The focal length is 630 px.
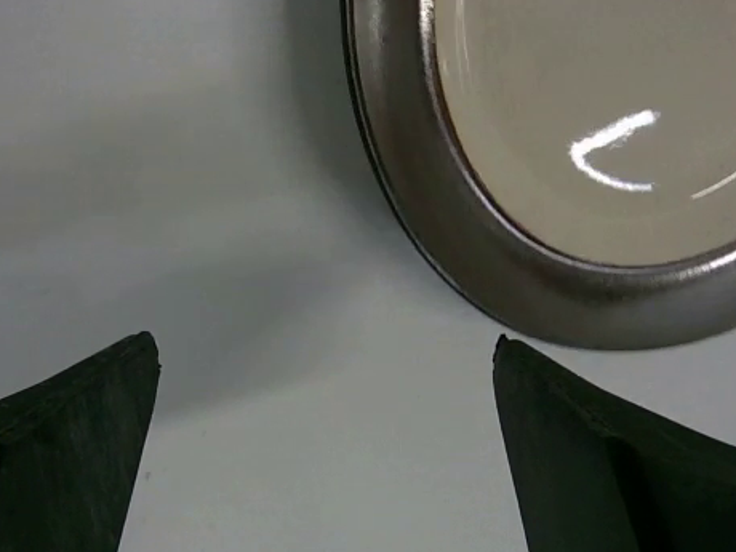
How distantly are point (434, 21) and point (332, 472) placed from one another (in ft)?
0.537

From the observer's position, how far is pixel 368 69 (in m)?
0.156

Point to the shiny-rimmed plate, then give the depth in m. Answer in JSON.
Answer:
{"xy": [636, 130], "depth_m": 0.210}

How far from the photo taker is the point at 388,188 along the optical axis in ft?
0.562

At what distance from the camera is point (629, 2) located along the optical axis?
19.0cm

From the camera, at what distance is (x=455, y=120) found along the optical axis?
18.2cm

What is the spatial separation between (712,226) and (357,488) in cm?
16.4

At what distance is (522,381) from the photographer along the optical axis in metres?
0.127

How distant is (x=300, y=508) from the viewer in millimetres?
242

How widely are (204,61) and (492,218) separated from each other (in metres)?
0.094

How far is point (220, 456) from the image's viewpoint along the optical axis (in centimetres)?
22.1

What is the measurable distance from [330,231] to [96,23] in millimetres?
86

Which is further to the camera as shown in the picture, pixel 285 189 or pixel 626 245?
pixel 626 245

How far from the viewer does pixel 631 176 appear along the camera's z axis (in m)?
0.216

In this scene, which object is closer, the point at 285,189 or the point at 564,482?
the point at 564,482

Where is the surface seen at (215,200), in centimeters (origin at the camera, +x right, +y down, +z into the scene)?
(-4.5, -2.2, 18.3)

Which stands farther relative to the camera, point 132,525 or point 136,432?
point 132,525

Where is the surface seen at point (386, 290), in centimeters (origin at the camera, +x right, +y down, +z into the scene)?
(0.6, 0.5, 21.1)
